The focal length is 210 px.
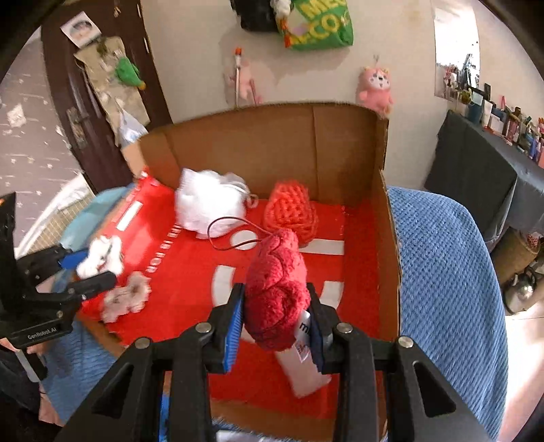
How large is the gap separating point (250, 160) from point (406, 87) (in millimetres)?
1053

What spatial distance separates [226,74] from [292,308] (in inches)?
52.16

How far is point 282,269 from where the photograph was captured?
0.325 ft

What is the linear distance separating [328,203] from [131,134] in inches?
47.66

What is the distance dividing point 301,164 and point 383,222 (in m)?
0.12

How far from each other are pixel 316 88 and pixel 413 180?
2.651ft

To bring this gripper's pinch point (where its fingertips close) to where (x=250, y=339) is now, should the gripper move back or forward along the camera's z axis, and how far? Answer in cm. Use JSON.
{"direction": "forward", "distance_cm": 4.8}

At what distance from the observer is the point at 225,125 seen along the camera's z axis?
0.737 feet

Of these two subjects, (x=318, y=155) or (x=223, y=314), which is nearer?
(x=223, y=314)

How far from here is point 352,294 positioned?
187 mm

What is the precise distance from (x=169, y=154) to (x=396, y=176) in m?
1.28

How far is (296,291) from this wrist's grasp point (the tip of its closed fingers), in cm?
4.2

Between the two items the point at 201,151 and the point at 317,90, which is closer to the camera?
the point at 201,151

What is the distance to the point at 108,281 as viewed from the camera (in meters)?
0.14

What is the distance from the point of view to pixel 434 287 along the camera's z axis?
0.18m

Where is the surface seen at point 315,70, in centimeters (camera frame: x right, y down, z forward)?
(21.8, -84.6, 80.4)

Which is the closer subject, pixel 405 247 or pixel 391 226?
pixel 391 226

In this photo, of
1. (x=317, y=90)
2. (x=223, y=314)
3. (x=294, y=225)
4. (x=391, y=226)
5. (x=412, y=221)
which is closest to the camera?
(x=223, y=314)

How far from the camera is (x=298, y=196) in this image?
0.23m

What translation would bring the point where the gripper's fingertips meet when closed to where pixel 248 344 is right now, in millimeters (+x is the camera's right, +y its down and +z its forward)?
(-24, 64, 44)

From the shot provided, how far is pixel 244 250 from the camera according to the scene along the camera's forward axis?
251 millimetres

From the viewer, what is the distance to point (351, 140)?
20.0cm

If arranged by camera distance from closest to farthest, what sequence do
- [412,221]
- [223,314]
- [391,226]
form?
1. [223,314]
2. [391,226]
3. [412,221]

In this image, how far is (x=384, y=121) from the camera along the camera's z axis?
152 mm

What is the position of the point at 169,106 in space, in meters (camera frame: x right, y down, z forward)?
(-0.775, -0.974, 1.200)

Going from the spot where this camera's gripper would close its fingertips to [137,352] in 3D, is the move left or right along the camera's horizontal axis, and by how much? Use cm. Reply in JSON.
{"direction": "left", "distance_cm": 5.0}

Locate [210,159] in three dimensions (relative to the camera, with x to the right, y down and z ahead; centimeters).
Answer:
(-8.6, -10.7, 26.9)
